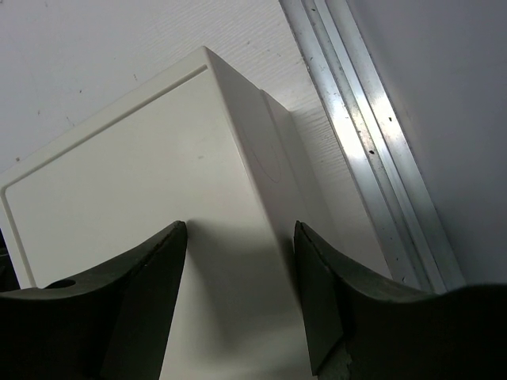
The TCP must translate sideways to align with the white drawer box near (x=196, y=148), by two centimetres left.
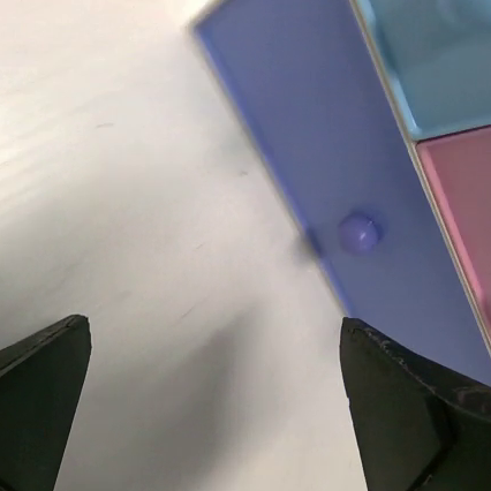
The TCP must translate sideways to align with the small round purple knob near (x=359, y=232), by six centimetres right.
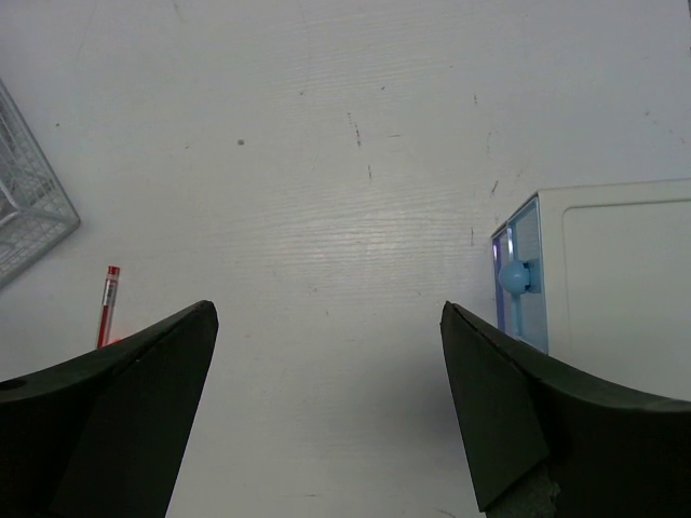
The TCP must translate sideways to align with the red pen, by twenty-two centimetres left.
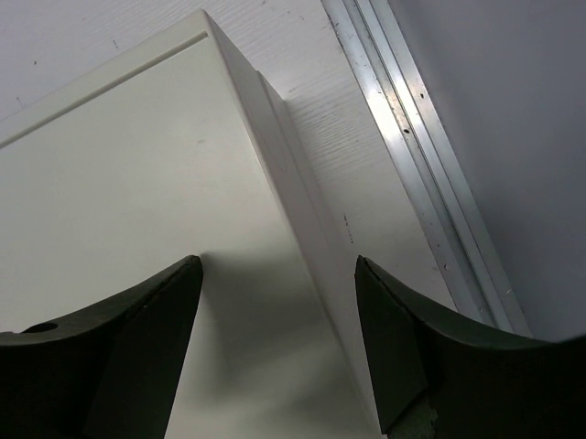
The TCP must translate sideways to align with the white drawer box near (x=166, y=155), by five centimetres left.
